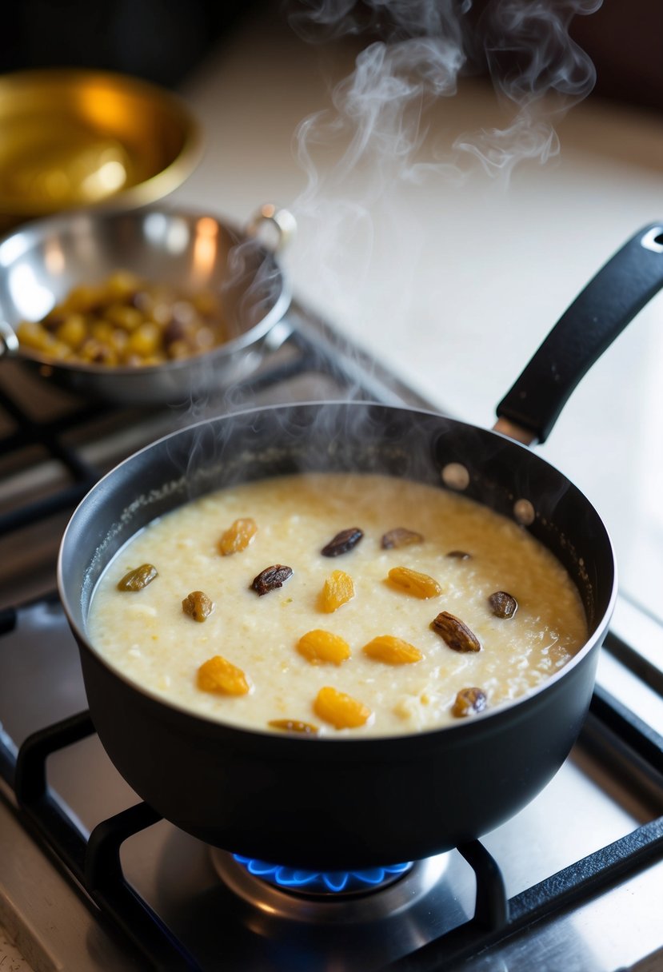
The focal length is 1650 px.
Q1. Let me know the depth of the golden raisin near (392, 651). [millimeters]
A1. About 505 mm

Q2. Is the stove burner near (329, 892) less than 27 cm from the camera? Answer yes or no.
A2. No

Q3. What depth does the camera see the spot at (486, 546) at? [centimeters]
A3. About 57.1 cm

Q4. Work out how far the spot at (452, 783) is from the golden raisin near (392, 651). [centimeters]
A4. About 7.7 cm

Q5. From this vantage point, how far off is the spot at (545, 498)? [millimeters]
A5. About 550 mm

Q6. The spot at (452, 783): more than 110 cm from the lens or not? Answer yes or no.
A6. No

